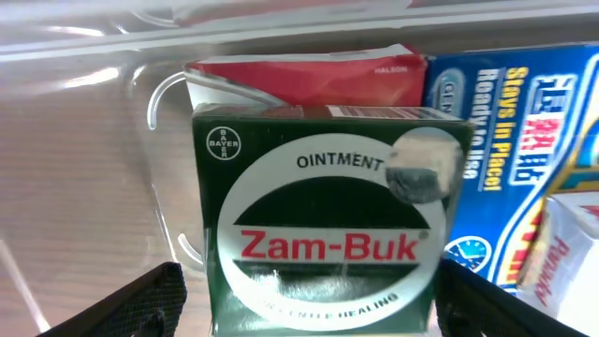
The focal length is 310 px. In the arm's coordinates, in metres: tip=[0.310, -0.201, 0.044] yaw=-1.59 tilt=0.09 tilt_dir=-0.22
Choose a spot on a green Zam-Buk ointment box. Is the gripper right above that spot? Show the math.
Green Zam-Buk ointment box: at (327, 233)
Going straight down, the gripper lands at: (298, 276)
Offset right in the image ≈ 0.007 m
Offset up in the image ≈ 0.023 m
Image right, in the arm's axes = (cos(yaw), sin(yaw)) = (cos(-1.59), sin(-1.59)) = (-0.019, -1.000)
Image up, in the arm's axes = (-sin(yaw), cos(yaw)) = (1.000, -0.019)
Move = offset right × image right + offset up × image up = 0.007 × (-0.019, -1.000) + 0.023 × (1.000, -0.019) = (0.023, -0.007) m
Goal = tip + move = (0.310, -0.201) + (0.023, -0.007) = (0.333, -0.208) m
Length of the move = √(0.023² + (-0.007)²) = 0.024 m
Lined up (within 0.02 m)? 0.024 ≥ 0.02, so no
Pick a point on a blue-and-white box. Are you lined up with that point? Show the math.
Blue-and-white box: at (510, 122)
Going straight down, the gripper lands at: (298, 276)
Offset right in the image ≈ 0.070 m
Offset up in the image ≈ 0.045 m
Image right, in the arm's axes = (cos(yaw), sin(yaw)) = (cos(-1.59), sin(-1.59)) = (-0.019, -1.000)
Image up, in the arm's axes = (-sin(yaw), cos(yaw)) = (1.000, -0.019)
Move = offset right × image right + offset up × image up = 0.070 × (-0.019, -1.000) + 0.045 × (1.000, -0.019) = (0.044, -0.071) m
Goal = tip + move = (0.310, -0.201) + (0.044, -0.071) = (0.354, -0.272) m
Length of the move = √(0.044² + (-0.071)²) = 0.084 m
Lined up (within 0.02 m)? 0.084 ≥ 0.02, so no
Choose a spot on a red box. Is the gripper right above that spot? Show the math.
Red box: at (309, 76)
Going straight down, the gripper lands at: (298, 276)
Offset right in the image ≈ 0.003 m
Offset up in the image ≈ 0.059 m
Image right, in the arm's axes = (cos(yaw), sin(yaw)) = (cos(-1.59), sin(-1.59)) = (-0.019, -1.000)
Image up, in the arm's axes = (-sin(yaw), cos(yaw)) = (1.000, -0.019)
Move = offset right × image right + offset up × image up = 0.003 × (-0.019, -1.000) + 0.059 × (1.000, -0.019) = (0.059, -0.004) m
Goal = tip + move = (0.310, -0.201) + (0.059, -0.004) = (0.369, -0.205) m
Length of the move = √(0.059² + (-0.004)²) = 0.059 m
Lined up (within 0.02 m)? 0.059 ≥ 0.02, so no
